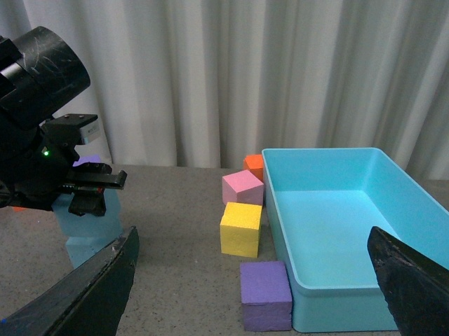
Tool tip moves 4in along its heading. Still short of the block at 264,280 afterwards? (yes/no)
Yes
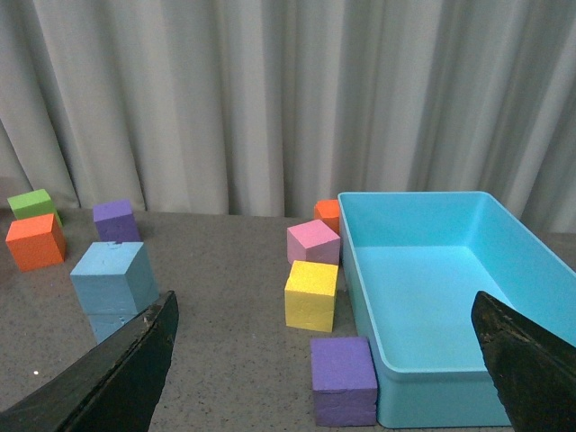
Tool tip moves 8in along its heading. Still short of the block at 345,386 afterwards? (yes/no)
No
